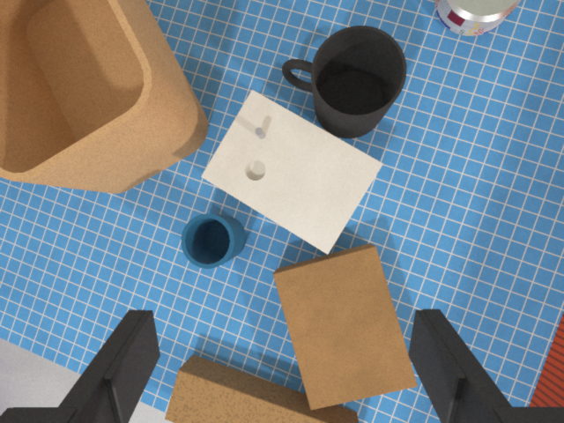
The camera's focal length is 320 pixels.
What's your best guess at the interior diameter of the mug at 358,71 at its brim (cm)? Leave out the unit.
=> 8
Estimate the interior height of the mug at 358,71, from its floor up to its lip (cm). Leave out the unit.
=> 8
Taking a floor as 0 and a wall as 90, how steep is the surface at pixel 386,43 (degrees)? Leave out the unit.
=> 88
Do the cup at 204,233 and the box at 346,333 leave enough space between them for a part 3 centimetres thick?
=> yes
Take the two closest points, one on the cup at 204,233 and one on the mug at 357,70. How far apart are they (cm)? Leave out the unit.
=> 15
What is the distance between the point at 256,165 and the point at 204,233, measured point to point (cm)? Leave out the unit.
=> 11
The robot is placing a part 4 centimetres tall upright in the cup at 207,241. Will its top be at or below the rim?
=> yes
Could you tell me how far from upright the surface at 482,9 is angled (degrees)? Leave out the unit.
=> 90
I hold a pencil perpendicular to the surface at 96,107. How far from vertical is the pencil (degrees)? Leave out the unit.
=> 0
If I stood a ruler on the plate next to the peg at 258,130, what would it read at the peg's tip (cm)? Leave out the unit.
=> 2
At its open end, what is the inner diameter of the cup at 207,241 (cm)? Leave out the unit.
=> 5
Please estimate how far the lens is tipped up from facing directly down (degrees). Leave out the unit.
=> 7
